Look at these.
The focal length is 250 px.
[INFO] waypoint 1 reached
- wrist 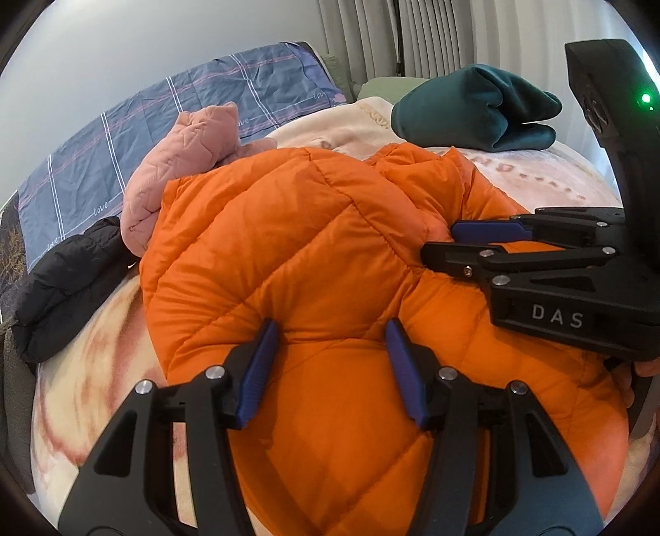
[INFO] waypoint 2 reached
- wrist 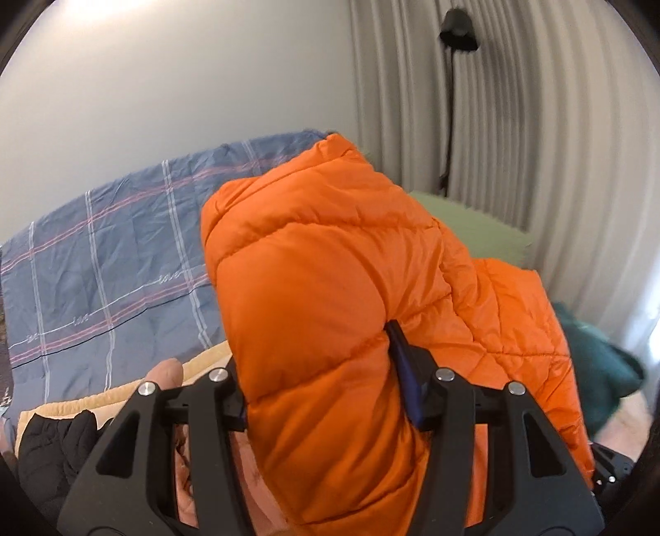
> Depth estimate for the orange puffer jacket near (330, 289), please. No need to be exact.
That's 9 cm.
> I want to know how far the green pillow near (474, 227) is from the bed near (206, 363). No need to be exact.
They're about 85 cm apart.
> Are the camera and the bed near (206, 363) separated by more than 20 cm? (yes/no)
yes
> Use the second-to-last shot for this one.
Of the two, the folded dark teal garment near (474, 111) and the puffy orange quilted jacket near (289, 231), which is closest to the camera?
The puffy orange quilted jacket is in front.
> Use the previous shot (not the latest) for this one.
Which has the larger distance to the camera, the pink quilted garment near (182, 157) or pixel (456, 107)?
It would be pixel (456, 107).
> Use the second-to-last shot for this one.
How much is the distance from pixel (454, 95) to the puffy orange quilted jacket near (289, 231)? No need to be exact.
Best guess: 34 cm.
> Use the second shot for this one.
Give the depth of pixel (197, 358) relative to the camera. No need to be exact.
It's 44 cm away.
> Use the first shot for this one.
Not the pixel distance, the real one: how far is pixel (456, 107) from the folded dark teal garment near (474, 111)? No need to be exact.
Just about 3 cm.
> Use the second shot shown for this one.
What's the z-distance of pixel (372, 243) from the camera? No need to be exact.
10 cm.
